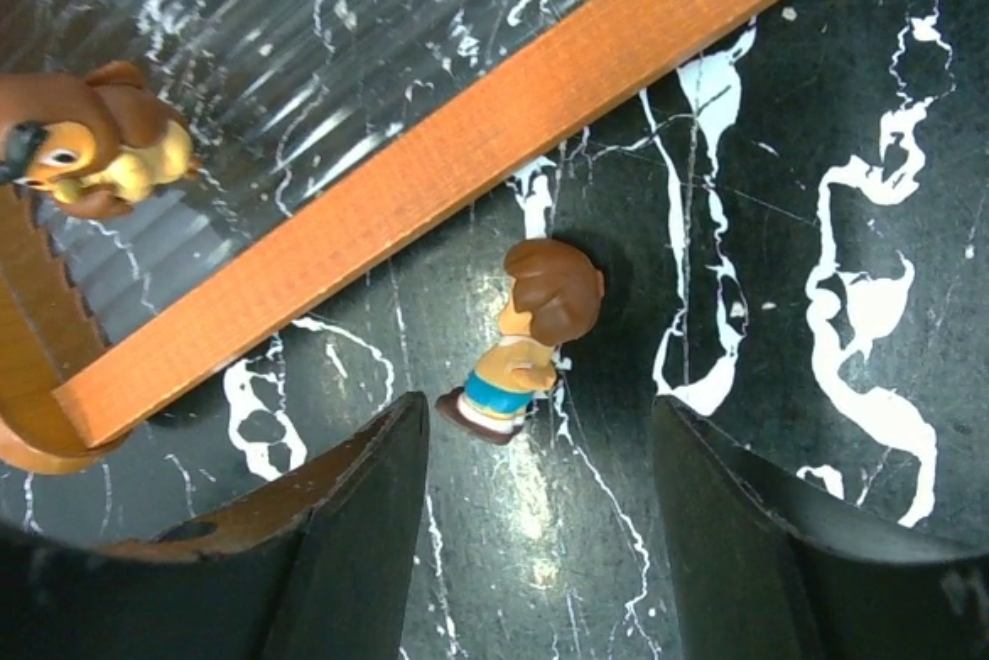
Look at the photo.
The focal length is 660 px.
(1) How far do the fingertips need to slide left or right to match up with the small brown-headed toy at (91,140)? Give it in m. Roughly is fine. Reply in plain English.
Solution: The left/right gap between the gripper fingers and the small brown-headed toy at (91,140) measures 0.09 m left.
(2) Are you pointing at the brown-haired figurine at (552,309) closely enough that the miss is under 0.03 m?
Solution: Yes.
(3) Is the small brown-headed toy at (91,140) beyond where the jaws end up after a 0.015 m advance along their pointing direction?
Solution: Yes.
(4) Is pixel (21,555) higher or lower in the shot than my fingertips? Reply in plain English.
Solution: Pixel (21,555) is lower in the shot.
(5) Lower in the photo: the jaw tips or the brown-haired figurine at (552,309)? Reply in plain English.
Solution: In the photo, the jaw tips appear lower than the brown-haired figurine at (552,309).
